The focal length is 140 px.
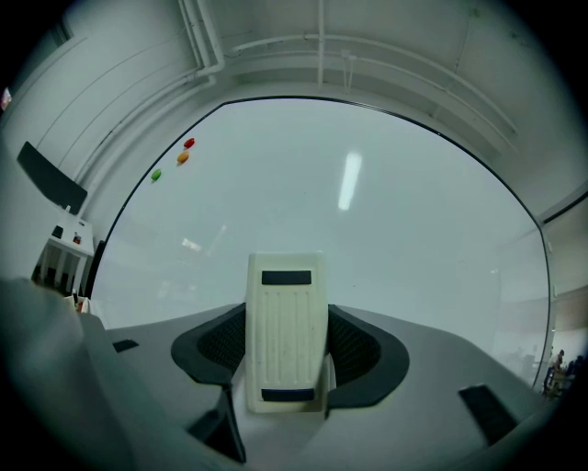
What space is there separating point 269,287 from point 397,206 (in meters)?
0.15

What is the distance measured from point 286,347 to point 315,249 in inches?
3.11

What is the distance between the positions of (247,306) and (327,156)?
7.38 inches

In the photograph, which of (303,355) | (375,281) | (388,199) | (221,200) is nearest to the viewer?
(303,355)

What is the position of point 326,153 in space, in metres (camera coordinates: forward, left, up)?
(0.169, -0.046, 0.112)

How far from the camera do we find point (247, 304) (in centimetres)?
8.2

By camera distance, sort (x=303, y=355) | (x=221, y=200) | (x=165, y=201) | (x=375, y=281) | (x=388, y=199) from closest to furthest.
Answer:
(x=303, y=355)
(x=375, y=281)
(x=388, y=199)
(x=221, y=200)
(x=165, y=201)

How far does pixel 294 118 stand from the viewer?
22.1 cm

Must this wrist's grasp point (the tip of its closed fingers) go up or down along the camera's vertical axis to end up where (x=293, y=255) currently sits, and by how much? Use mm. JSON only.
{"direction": "up", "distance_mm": 39}

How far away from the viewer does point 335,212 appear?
0.13m

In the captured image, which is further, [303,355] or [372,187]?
[372,187]

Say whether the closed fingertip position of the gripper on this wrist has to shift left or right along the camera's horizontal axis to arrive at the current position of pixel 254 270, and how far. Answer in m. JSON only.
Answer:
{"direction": "left", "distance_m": 0.019}

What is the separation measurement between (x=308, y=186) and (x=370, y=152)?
0.11m

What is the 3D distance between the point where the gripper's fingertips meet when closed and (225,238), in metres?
0.09

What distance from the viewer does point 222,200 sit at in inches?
6.29

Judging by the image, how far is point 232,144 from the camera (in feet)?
0.69

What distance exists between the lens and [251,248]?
0.427 ft

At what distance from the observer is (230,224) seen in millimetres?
144

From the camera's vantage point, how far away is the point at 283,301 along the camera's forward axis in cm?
8.3

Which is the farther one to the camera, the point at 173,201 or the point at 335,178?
the point at 173,201

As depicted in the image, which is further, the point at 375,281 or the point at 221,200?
the point at 221,200

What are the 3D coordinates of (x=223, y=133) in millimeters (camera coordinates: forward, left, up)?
(236, 144, 213)

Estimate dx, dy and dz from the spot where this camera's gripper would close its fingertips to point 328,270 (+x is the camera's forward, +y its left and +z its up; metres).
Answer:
(0.007, -0.038, 0.023)

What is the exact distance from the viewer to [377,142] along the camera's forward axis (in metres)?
0.17

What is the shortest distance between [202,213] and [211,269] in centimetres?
7.6

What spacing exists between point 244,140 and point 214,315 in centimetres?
26.2

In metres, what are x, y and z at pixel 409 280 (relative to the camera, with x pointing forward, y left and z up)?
(0.100, -0.105, -0.040)
